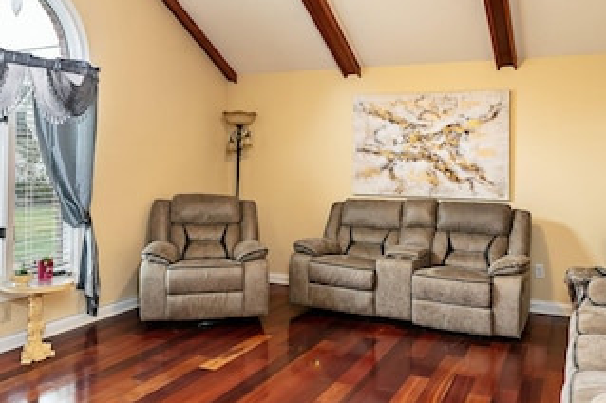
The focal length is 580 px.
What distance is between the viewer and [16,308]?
171 inches

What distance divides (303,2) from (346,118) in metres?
1.44

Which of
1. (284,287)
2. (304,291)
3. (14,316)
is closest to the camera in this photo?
(14,316)

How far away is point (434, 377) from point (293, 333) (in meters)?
1.28

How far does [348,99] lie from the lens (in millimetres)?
6063

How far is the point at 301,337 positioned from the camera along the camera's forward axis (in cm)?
462

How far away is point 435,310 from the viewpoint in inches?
186

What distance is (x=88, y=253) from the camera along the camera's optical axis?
4777 mm

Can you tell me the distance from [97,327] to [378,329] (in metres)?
2.25

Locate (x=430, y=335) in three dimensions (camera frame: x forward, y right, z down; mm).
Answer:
(4705, 1008, 1036)

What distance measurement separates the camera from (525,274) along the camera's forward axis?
15.1ft

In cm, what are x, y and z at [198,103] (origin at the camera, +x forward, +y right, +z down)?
(614, -111, -106)

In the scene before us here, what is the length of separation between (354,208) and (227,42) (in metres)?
2.19

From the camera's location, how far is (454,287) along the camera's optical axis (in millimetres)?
4620

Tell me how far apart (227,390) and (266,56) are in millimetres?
3659

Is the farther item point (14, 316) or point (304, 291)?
point (304, 291)

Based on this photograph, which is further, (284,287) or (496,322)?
(284,287)

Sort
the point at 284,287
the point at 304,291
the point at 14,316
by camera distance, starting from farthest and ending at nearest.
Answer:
the point at 284,287
the point at 304,291
the point at 14,316

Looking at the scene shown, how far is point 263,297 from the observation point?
4.93 m

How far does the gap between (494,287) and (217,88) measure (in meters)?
3.67

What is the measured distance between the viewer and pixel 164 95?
18.4ft

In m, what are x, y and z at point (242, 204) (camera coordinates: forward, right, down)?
(5.61, -0.57, 0.01)

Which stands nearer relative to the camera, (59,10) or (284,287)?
(59,10)
